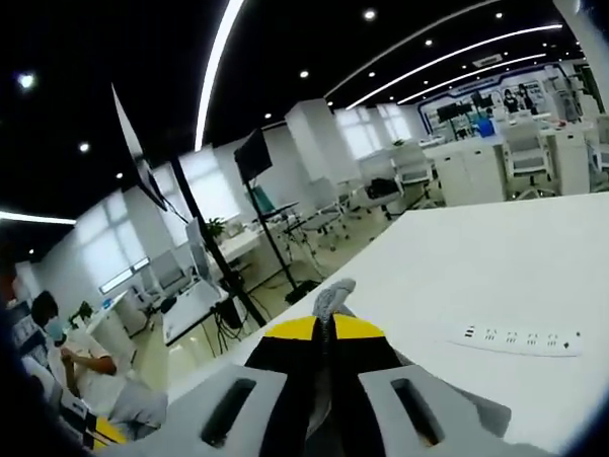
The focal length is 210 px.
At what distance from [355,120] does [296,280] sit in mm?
4631

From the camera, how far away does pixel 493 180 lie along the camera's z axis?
1.587m

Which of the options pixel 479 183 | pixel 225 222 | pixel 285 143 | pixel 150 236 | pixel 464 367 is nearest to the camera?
pixel 464 367

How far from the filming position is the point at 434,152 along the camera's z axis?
225.3 cm

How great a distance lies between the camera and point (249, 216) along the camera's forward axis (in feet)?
15.324

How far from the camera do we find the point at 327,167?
4.190 meters

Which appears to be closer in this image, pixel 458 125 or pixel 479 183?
pixel 479 183

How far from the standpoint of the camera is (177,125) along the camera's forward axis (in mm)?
3045

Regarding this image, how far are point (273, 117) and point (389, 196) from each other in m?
3.552

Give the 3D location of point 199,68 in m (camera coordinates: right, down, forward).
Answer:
(-1.437, -2.068, 1.976)

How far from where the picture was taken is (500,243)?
0.393m

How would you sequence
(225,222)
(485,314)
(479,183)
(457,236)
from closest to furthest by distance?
(485,314) < (457,236) < (479,183) < (225,222)

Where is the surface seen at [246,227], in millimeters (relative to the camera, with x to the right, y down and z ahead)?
(-882, -12, 3202)

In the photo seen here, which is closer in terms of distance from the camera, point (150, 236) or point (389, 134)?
point (150, 236)

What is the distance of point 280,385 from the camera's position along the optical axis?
51 mm

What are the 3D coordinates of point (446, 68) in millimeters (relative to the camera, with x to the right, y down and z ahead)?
(3761, -4320, 3587)

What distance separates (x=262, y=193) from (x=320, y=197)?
191.0cm

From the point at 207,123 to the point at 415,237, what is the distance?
419.7 centimetres

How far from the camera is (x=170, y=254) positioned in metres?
2.881

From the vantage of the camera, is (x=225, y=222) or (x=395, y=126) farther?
(x=395, y=126)

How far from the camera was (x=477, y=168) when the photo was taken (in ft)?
5.568

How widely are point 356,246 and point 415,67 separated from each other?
4.274 m

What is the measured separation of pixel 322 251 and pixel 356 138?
139.65 inches
